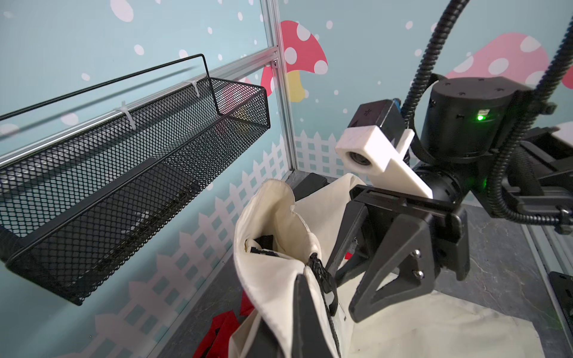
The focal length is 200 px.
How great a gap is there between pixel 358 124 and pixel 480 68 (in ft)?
1.776

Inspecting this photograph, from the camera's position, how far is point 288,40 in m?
0.635

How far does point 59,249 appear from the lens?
0.559 feet

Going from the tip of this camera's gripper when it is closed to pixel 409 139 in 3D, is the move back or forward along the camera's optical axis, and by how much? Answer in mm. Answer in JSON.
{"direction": "forward", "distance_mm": 51}

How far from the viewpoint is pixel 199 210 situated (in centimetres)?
52.0

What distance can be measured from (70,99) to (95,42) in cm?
9.0

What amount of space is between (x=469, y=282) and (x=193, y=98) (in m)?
0.706

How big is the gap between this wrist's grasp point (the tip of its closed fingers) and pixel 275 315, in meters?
0.027

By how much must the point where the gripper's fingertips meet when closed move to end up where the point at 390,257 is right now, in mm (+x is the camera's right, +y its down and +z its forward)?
(69, 2, 40)

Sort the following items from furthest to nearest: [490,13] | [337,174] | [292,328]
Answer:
1. [337,174]
2. [490,13]
3. [292,328]

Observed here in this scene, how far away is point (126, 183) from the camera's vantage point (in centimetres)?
20.2

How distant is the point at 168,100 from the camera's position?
0.369 meters

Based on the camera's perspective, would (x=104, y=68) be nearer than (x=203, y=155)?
No

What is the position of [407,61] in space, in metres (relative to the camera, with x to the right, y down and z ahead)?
(0.308, -0.274, 0.522)

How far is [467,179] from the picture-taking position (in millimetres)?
180

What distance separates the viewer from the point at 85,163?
0.939 feet

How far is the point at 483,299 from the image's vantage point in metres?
0.417

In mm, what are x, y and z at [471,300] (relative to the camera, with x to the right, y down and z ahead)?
(382, 249, 418)

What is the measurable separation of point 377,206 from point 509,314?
478 mm

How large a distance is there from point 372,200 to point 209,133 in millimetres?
229

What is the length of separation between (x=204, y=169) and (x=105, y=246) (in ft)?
0.446

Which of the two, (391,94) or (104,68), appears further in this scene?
(391,94)

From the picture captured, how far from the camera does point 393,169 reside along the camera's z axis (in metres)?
0.154

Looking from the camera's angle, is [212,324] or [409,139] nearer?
[409,139]

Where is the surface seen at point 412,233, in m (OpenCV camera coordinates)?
(0.085, 0.038, 0.138)

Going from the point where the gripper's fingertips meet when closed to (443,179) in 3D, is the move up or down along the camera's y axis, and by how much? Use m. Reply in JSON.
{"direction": "up", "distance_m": 0.046}

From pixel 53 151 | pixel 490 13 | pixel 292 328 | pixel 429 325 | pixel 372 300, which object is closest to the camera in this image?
pixel 292 328
